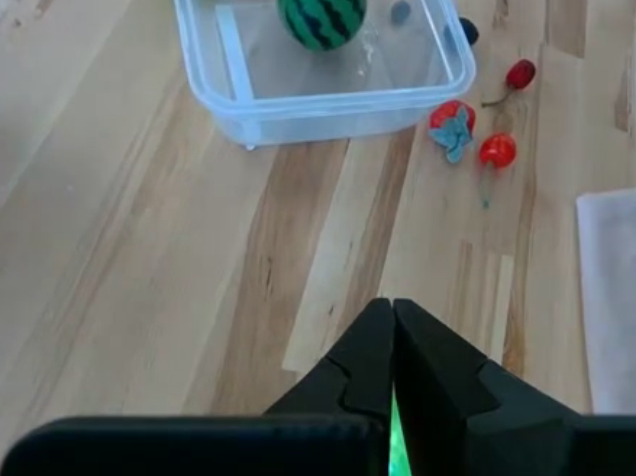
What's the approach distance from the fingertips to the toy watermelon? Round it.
About 0.24 m.
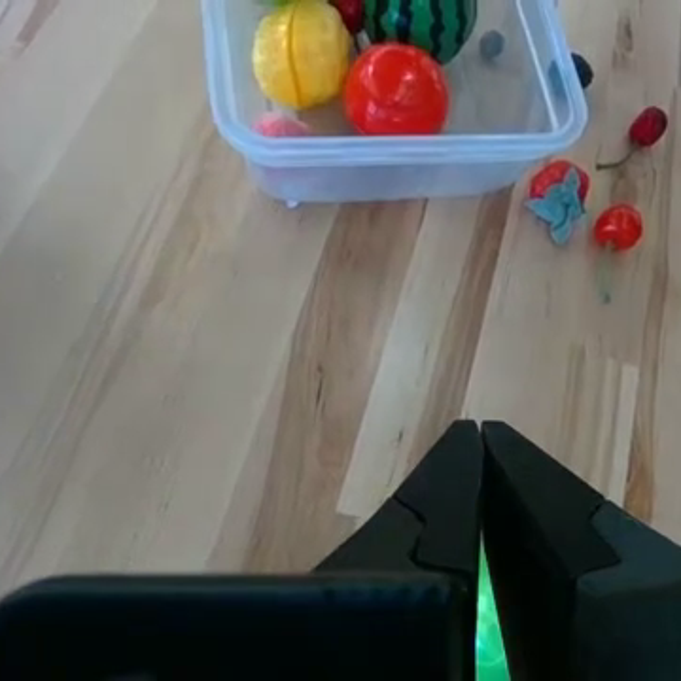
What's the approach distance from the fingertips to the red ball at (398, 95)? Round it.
About 0.23 m.
